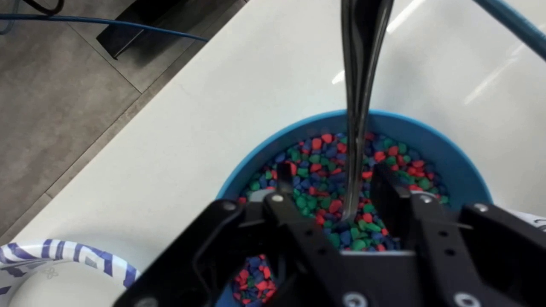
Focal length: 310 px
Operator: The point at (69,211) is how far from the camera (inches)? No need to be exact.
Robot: approximately 9 in
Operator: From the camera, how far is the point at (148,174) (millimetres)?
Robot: approximately 226 mm
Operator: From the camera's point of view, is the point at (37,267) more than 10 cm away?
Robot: yes
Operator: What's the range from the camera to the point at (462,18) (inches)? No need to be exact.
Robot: approximately 9 in
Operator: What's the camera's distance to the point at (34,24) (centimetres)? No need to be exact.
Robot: approximately 98 cm
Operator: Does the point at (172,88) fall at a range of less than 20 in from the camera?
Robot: yes
